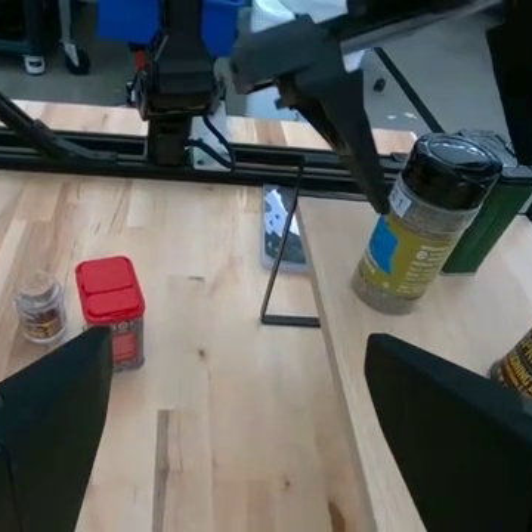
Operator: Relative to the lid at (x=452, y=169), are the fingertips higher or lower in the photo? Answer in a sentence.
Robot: In the photo, the fingertips appear lower than the lid at (x=452, y=169).
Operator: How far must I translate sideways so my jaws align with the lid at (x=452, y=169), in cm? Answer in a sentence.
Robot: The side-to-side move that centers the gripper on the lid at (x=452, y=169) is 11.5 cm right.
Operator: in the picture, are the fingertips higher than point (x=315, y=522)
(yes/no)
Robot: Yes.
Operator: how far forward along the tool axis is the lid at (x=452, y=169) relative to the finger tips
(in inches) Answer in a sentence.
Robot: Along where the gripper points, the separation between its tips and the lid at (x=452, y=169) is 5.6 in.
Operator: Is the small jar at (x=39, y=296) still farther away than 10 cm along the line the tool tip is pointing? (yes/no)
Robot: Yes
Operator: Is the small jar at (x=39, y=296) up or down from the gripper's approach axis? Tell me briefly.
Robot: It's down in the gripper's frame.
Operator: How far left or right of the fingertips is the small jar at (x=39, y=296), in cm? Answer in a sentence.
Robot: The lateral offset of the small jar at (x=39, y=296) from the gripper fingertips is 14.4 cm left.
